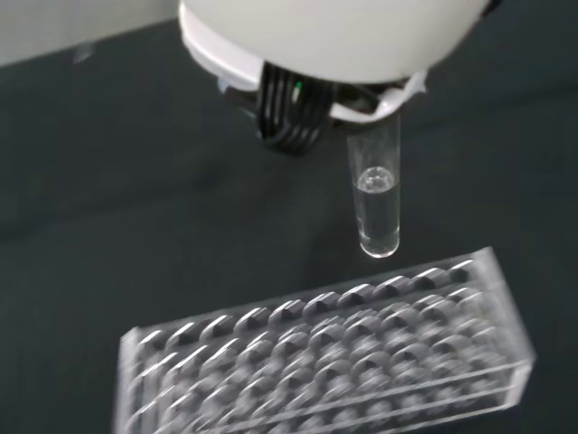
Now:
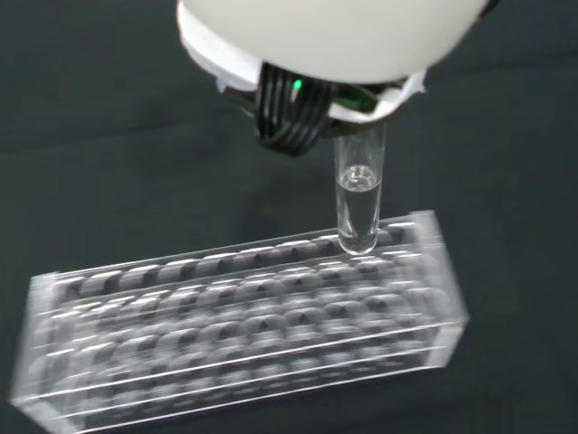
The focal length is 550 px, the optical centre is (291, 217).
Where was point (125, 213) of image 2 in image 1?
[196, 268]
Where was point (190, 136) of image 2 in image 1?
[250, 191]
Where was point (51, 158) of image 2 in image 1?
[127, 221]
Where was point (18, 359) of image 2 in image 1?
[109, 413]
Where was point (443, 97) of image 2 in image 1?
[493, 132]
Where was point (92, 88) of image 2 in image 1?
[158, 152]
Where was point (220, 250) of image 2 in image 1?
[288, 298]
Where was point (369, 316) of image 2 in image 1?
[437, 357]
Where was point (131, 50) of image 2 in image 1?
[191, 113]
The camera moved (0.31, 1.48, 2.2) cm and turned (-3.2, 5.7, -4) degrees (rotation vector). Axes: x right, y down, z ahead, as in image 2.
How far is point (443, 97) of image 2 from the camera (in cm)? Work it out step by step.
Match in image 1: (493, 132)
Lens distortion: small
Corrected for the turn = (493, 132) rotated by (3.2, -5.7, 4) degrees = (441, 116)
Shift in y = 116 - 97 = 19 px
Pixels from centre = 116 - 217 = -101 px
Depth = (focal length * move down - pixels from centre * move ahead) / shift = (550 * 1.48 - (-101) * 2.2) / 19 = (814 - (-222.2)) / 19 = 1036.2 / 19 = 54.5 cm
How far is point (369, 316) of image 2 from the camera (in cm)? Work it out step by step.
Match in image 1: (437, 357)
Lens distortion: small
Corrected for the turn = (437, 357) rotated by (3.2, -5.7, 4) degrees = (370, 330)
Shift in y = 330 - 316 = 14 px
Pixels from centre = 330 - 217 = 113 px
Depth = (focal length * move down - pixels from centre * move ahead) / shift = (550 * 1.48 - 113 * 2.2) / 14 = (814 - 248.6) / 14 = 565.4 / 14 = 40.4 cm
